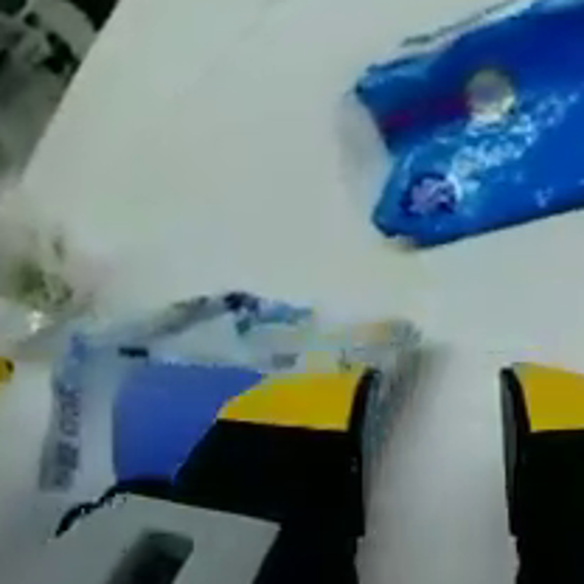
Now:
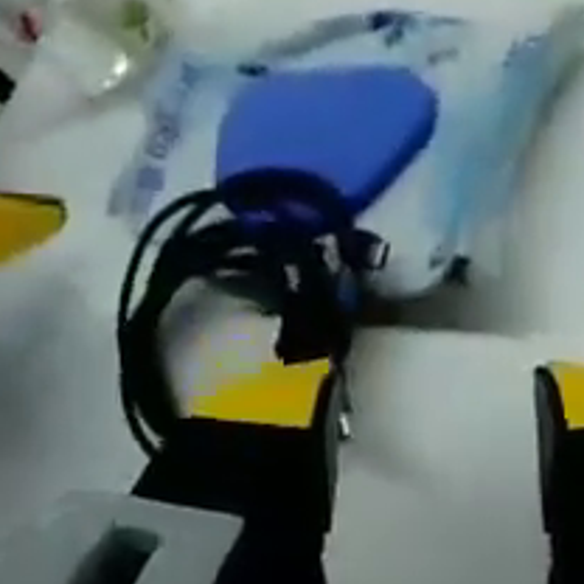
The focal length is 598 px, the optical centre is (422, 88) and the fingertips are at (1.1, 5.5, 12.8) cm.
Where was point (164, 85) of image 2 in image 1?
[61, 360]
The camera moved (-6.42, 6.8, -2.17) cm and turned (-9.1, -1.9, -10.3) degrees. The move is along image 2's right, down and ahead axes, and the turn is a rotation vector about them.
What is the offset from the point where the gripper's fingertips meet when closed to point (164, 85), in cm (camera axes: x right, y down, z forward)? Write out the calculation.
Match in image 1: (61, 360)
Lens distortion: too large to triangulate
Depth ≈ 29.4 cm
Right of the camera ≈ -13.6 cm
Down from the camera ≈ -0.2 cm
From the fingertips = (right, down, depth) − fingertips = (-13.6, -0.2, 29.4) − (1.1, 5.5, 12.8) = (-14.7, -5.7, 16.6) cm
Between the fingers? no
